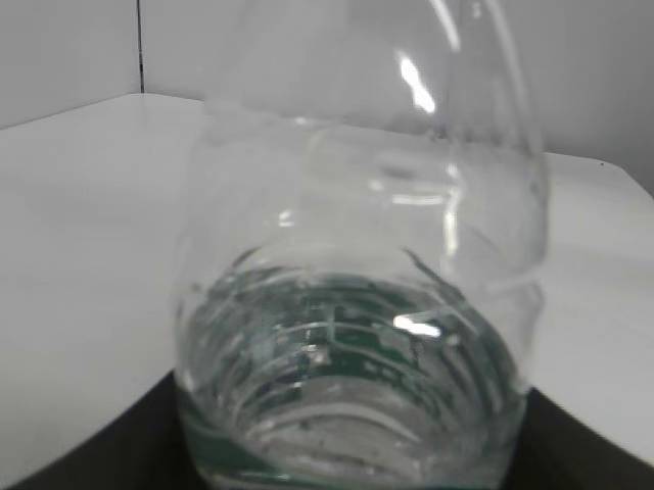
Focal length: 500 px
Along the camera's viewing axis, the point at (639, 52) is 0.46 m out.
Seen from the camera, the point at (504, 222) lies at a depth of 0.36 m.
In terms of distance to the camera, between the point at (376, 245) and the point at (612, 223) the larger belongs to the point at (612, 223).
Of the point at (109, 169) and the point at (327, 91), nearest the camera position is the point at (109, 169).
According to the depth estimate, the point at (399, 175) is 0.42 m from the camera.
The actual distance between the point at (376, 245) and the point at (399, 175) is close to 0.13 m.
